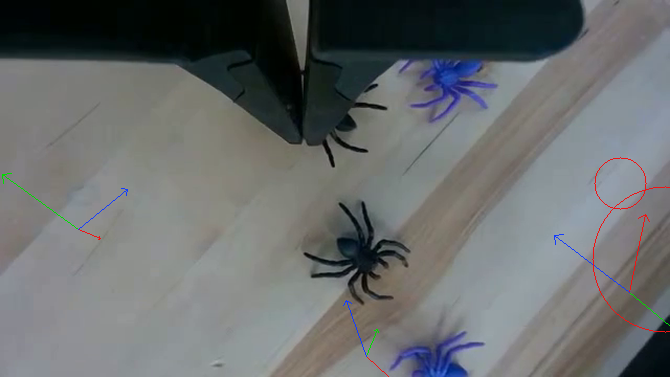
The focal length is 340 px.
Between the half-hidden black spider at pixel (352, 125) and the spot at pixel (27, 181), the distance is 4.2 inches.
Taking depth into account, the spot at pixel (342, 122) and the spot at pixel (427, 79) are 1.3 inches apart.
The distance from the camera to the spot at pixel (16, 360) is 4.3 inches.
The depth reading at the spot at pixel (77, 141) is 4.3 inches.
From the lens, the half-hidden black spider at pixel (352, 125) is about 4.5 inches away.
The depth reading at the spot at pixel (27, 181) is 4.3 inches.
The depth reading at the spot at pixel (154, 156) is 4.4 inches.
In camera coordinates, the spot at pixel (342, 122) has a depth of 4.4 inches.
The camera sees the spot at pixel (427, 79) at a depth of 4.5 inches.
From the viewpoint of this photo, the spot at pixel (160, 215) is 4.4 inches away.
